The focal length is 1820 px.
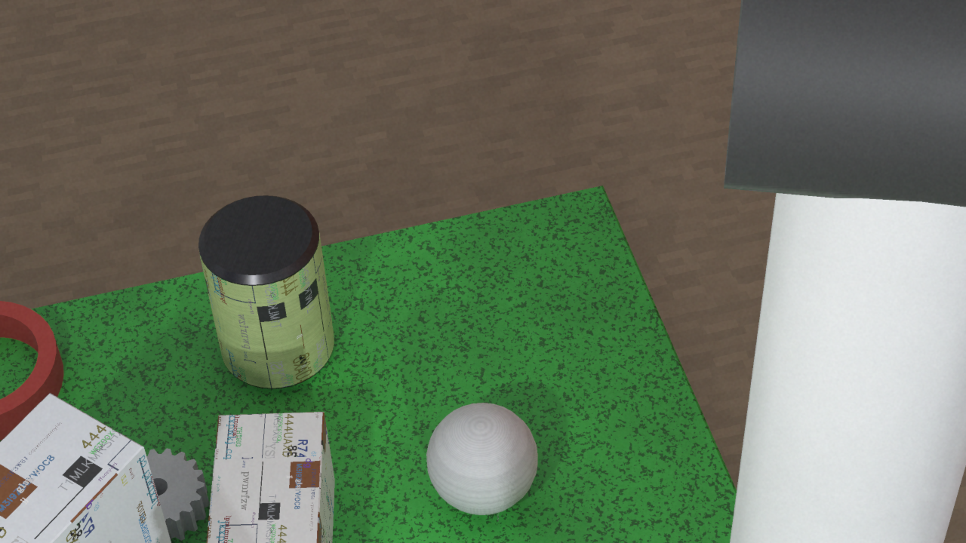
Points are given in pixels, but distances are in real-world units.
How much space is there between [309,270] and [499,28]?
1.303 meters

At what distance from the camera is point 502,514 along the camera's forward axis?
1.104m

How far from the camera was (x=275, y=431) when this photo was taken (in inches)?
41.79

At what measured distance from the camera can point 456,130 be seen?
2.242 meters

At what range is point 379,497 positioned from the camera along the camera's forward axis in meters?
1.115

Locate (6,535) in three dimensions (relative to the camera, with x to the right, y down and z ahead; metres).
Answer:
(-0.234, 0.130, 0.896)

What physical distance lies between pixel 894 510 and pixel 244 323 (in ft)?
2.076

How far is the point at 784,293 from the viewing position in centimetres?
50.9

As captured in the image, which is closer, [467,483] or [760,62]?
[760,62]

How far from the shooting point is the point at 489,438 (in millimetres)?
1061

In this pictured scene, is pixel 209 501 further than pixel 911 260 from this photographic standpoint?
Yes

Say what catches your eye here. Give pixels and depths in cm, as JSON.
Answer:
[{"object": "can", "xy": [268, 290], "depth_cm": 109.6}]

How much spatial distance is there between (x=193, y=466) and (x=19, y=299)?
1038 millimetres

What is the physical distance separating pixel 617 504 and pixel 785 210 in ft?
2.080

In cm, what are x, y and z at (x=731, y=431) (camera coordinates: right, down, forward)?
(26.3, 16.9, 193.0)

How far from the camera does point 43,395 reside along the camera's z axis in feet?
3.790

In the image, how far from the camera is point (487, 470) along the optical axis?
41.65 inches

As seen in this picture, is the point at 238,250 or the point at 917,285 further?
the point at 238,250
